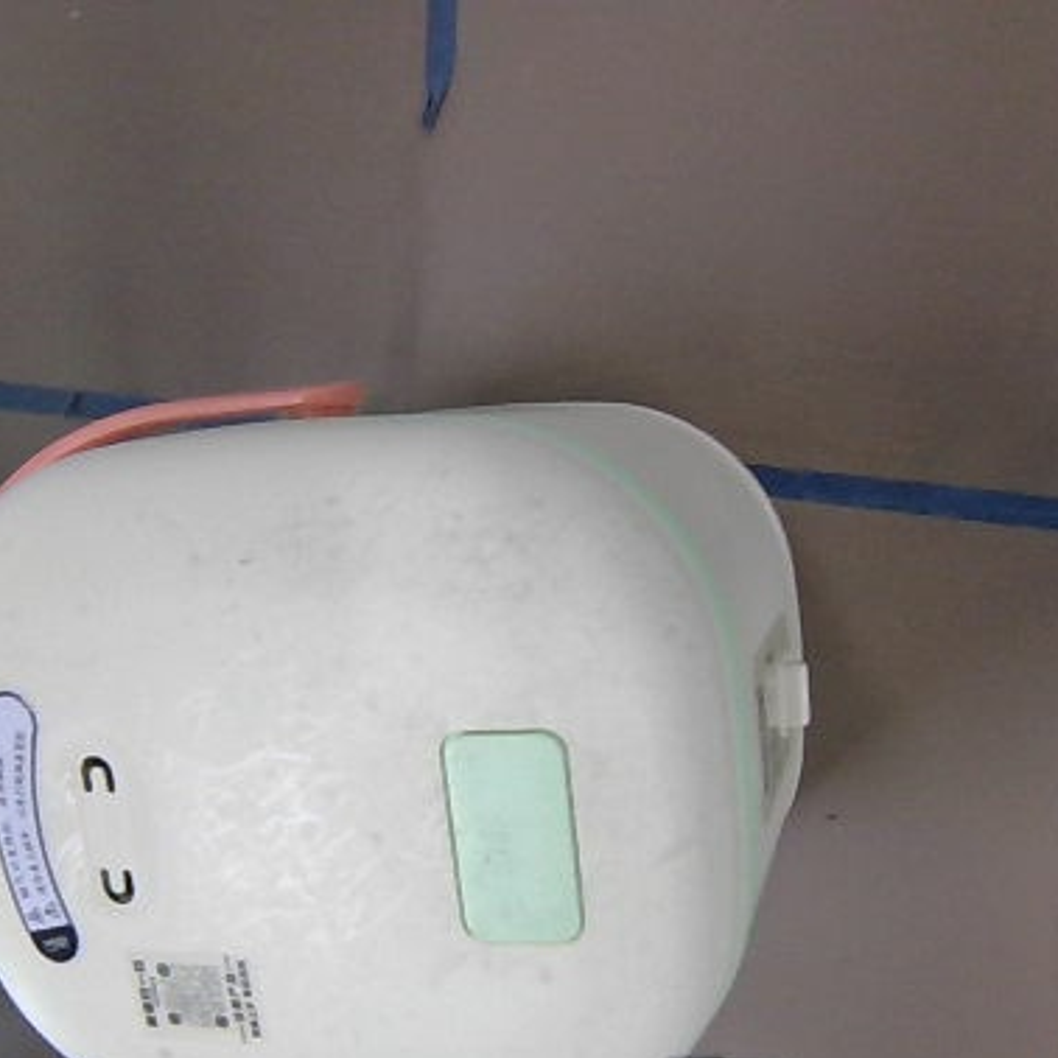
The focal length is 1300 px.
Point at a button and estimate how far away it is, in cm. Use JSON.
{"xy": [513, 835], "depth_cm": 26.1}
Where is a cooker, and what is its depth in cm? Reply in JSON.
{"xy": [286, 698], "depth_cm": 26.5}
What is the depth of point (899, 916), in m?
0.439
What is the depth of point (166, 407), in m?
0.305
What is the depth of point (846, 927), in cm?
44.5
